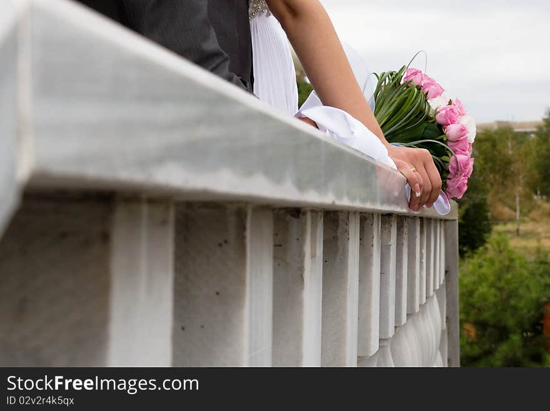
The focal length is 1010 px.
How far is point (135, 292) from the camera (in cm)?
80.0
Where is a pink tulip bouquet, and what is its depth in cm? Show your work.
Location: (427, 123)
Edge pixels: (384, 73), (469, 176)
Span in the image = sqrt((469 - 384)^2 + (176 - 73)^2) = 134 px
True span: about 22.0 cm
Distance from the camera = focal length * true span / span in the image = 1010 * 22.0 / 134 = 165.8 cm
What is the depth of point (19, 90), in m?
0.72
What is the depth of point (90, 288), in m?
0.79
